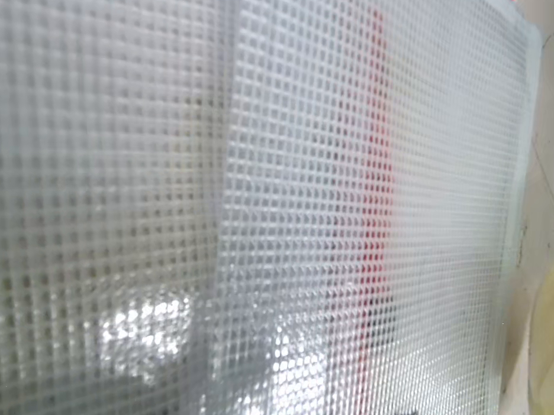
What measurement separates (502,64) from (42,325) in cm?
19.2

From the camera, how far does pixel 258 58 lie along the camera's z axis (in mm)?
98

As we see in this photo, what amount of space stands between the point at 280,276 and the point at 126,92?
5.7 cm

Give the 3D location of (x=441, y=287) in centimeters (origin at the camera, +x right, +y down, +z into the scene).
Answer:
(6.7, 3.0, 15.8)

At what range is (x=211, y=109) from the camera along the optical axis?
0.09 m

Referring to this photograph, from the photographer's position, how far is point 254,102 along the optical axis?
0.324 ft

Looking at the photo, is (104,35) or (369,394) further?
(369,394)

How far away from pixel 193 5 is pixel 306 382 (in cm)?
9.9

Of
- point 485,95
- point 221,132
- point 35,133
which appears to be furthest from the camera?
point 485,95

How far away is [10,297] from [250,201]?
52 mm

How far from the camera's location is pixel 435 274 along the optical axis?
0.15m

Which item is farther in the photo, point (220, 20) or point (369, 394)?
point (369, 394)

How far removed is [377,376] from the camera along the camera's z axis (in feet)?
0.46

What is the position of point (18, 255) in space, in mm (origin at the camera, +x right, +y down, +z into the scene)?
(-46, 8, 74)

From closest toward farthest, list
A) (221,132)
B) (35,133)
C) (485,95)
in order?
(35,133), (221,132), (485,95)

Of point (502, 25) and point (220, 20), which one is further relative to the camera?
point (502, 25)

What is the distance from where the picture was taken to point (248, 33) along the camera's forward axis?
0.315ft

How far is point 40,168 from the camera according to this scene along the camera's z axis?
0.244ft

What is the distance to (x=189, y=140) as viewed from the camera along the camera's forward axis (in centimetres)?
9.0

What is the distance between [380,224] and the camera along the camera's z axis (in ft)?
0.43

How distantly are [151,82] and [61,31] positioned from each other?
1.7cm

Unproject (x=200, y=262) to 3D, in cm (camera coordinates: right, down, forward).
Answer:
(-1.8, 1.2, 9.5)
